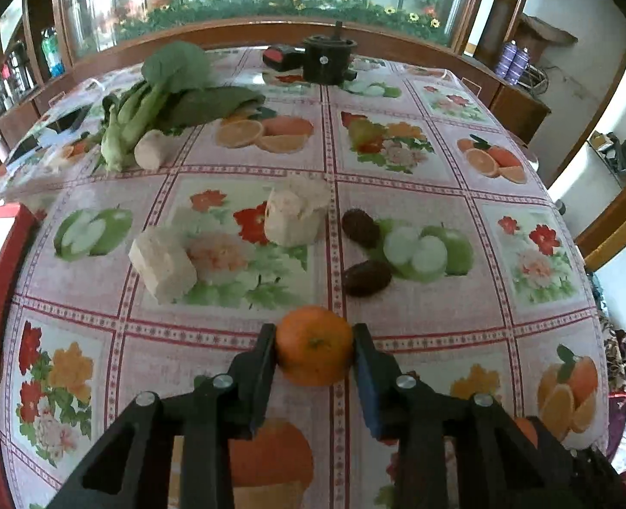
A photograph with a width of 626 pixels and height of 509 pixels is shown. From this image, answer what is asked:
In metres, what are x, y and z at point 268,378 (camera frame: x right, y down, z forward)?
(-0.017, 0.047, 0.091)

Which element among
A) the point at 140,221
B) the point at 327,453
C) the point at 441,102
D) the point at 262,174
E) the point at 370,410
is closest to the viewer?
the point at 370,410

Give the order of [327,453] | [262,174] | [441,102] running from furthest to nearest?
[441,102]
[262,174]
[327,453]

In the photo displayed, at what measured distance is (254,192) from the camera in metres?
0.175

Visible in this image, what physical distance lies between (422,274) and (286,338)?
9.8cm

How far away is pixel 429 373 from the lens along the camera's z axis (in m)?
0.123

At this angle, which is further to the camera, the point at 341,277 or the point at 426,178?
the point at 426,178

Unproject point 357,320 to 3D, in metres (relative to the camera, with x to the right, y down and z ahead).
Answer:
(0.024, 0.035, 0.137)

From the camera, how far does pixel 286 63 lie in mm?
293

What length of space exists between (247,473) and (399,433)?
0.080m

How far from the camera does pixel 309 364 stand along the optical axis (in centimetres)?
9.9

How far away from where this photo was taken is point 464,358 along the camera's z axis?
5.03 inches

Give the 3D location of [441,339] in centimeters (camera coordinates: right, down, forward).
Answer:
(7.4, 4.9, 13.4)

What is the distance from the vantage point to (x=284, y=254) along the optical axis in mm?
153

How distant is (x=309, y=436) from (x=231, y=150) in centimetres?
20.4

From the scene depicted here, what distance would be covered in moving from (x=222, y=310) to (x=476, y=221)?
0.194 meters

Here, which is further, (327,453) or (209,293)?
(209,293)

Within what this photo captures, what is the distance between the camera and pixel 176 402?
0.224ft

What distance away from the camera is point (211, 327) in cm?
12.6

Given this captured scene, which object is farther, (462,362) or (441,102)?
(441,102)

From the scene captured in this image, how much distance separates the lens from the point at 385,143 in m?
0.225

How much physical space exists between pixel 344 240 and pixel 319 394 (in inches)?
3.58

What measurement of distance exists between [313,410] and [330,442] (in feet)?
0.062
